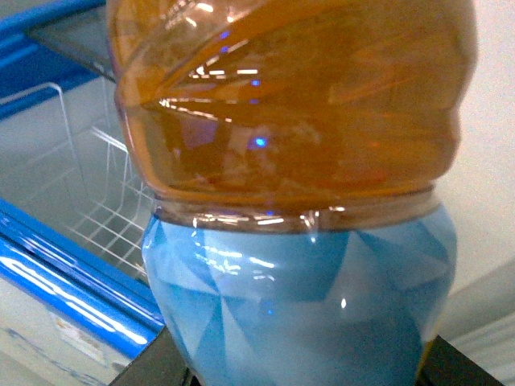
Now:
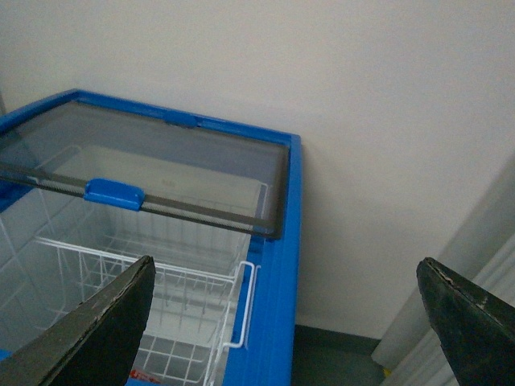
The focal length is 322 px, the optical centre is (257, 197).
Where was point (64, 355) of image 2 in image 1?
on the gripper
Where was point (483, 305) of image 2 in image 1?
on the gripper
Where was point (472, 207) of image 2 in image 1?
out of view
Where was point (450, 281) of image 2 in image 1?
on the gripper
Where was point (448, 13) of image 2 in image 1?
out of view
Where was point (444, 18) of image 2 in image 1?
out of view
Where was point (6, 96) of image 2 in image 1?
out of view
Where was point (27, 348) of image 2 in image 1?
on the gripper
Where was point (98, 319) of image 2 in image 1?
on the gripper
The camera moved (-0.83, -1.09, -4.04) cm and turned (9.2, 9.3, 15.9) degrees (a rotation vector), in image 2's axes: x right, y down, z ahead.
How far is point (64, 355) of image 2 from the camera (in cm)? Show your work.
Same point in image 1: it moves with the camera, so can't triangulate
Depth by eye ≈ 6.2 cm
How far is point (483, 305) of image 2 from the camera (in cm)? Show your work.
Same point in image 1: it moves with the camera, so can't triangulate
Depth by eye ≈ 7.6 cm
